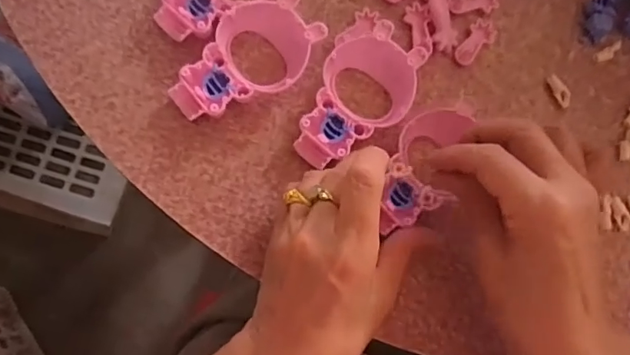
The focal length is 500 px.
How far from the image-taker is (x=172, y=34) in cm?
33.2

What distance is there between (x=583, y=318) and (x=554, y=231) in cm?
4.9

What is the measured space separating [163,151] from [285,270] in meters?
0.123

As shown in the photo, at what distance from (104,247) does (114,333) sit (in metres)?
0.172

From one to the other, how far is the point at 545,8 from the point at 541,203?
0.214 metres

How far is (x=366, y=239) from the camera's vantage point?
0.246m

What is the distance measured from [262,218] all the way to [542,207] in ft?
0.551

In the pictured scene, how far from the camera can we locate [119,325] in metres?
0.980

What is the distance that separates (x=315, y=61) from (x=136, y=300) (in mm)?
794

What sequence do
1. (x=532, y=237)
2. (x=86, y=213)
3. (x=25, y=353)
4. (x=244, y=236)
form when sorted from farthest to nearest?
(x=86, y=213) > (x=25, y=353) > (x=244, y=236) > (x=532, y=237)

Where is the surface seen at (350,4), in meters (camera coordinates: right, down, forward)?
(0.026, -0.124, 0.359)

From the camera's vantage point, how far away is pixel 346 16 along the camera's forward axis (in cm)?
35.6

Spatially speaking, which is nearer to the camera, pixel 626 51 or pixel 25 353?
pixel 626 51

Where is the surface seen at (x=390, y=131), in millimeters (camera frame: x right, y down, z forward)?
(52, -32, 339)

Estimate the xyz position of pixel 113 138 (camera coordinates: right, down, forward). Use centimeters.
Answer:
(-12.8, -2.4, 32.1)

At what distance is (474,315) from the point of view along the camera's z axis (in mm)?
323

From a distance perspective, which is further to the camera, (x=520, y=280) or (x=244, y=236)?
(x=244, y=236)

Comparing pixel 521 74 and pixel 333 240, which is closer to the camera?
pixel 333 240

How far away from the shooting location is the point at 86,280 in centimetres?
101.1

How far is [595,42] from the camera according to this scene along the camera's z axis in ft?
1.221

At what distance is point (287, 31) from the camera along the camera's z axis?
0.343 meters

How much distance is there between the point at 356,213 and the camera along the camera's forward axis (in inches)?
9.57

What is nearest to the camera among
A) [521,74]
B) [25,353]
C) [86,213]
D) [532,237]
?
[532,237]
